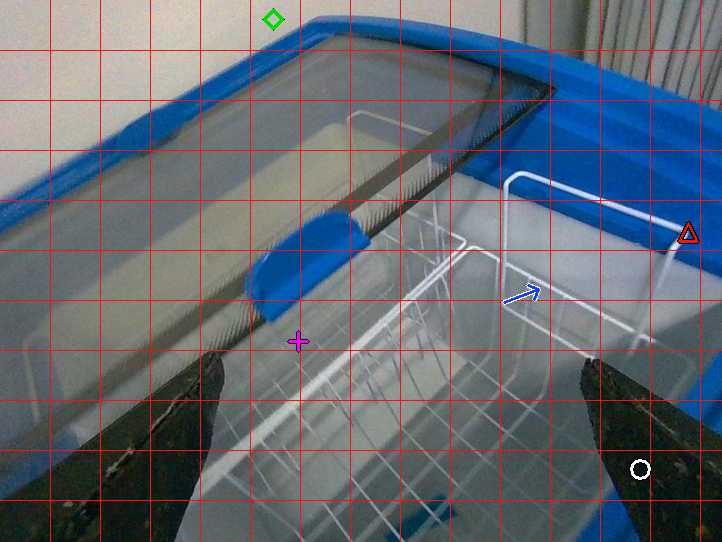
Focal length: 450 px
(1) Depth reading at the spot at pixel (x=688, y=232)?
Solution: 294 mm
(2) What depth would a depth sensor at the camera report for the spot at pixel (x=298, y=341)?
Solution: 664 mm
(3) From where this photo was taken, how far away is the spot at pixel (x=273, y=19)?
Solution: 540 mm
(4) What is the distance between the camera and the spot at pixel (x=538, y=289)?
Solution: 432 mm
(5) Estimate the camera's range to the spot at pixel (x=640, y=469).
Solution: 82 mm
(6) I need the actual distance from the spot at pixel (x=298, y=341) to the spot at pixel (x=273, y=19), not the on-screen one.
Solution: 424 mm
